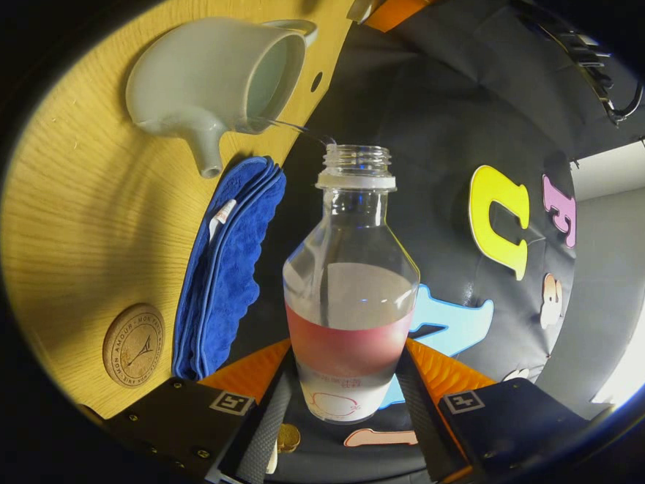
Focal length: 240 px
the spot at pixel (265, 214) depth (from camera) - 31.0 cm.
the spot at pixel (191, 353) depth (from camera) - 19.1 cm.
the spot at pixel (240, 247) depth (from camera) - 26.9 cm.
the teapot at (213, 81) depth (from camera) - 5.4 cm.
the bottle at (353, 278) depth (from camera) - 8.0 cm.
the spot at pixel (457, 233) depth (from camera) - 47.1 cm.
